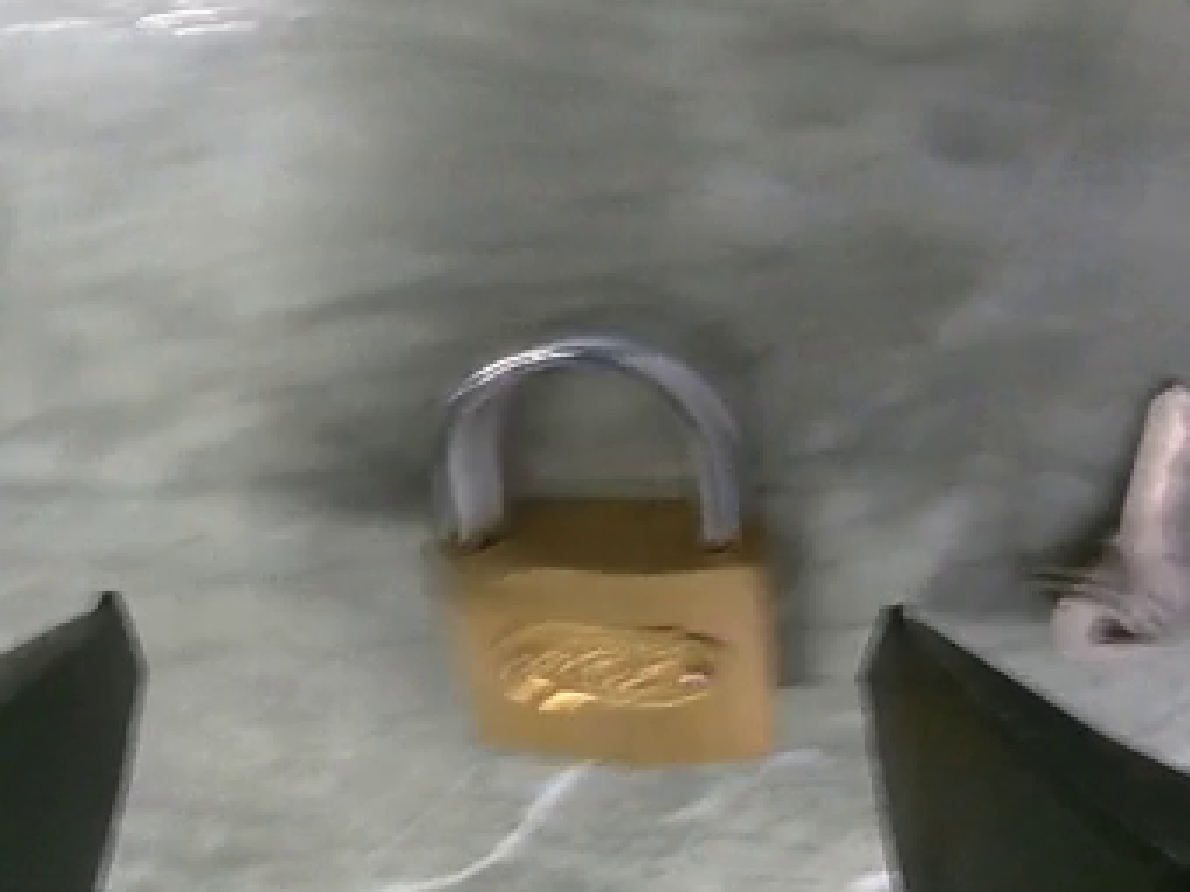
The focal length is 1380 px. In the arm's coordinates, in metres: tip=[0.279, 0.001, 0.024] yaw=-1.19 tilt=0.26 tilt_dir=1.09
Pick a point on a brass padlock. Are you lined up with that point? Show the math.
Brass padlock: at (614, 620)
Spot straight below the gripper: (505, 610)
Offset right in the picture ~ 0.012 m
Offset up in the picture ~ 0.001 m
Picture right, in the arm's axes = (cos(yaw), sin(yaw)) = (cos(-1.19), sin(-1.19)) = (0.372, -0.928)
Picture up, in the arm's axes = (-sin(yaw), cos(yaw)) = (0.928, 0.372)
Move = offset right * picture right + offset up * picture up = 0.012 * (0.372, -0.928) + 0.001 * (0.928, 0.372) = (0.005, -0.011) m
New position = tip + move = (0.279, 0.001) + (0.005, -0.011) = (0.284, -0.010) m
Length of the move = sqrt(0.005**2 + (-0.011)**2) = 0.012 m
Lined up (within 0.02 m)? 0.012 < 0.02, so yes
